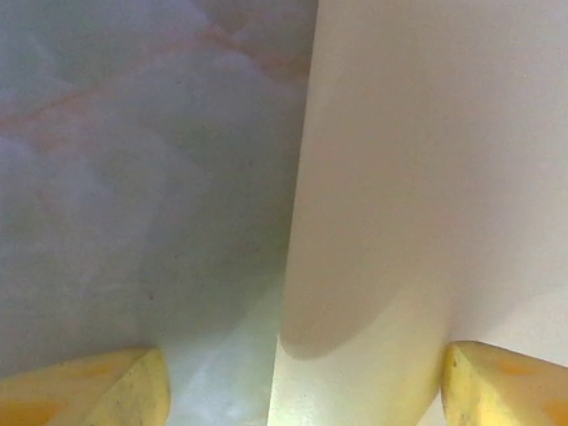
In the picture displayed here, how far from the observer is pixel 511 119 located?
0.092 m

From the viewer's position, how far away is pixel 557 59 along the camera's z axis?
0.090 metres

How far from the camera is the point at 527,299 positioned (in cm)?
11.0

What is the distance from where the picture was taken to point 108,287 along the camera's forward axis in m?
0.086

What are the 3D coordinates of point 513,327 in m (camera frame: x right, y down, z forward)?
(0.049, 0.024, 0.112)

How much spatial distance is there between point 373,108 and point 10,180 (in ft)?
0.184

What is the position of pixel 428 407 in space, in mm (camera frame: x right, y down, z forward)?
(30, 41, 113)

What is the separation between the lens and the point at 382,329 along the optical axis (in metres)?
0.102

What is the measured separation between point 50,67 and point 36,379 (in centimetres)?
4.4

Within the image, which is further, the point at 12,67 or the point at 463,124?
the point at 463,124

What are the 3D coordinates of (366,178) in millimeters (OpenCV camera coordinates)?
(14, -6, 89)

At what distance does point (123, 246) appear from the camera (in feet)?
0.276

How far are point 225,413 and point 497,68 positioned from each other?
0.080 meters

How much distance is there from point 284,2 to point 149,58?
2.1cm

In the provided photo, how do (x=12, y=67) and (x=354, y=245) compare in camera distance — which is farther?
(x=354, y=245)

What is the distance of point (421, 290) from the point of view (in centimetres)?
10.1

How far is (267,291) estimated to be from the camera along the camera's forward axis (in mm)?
95

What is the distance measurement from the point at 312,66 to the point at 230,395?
0.063 m

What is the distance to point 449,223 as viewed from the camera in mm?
97

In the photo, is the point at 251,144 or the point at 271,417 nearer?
the point at 251,144
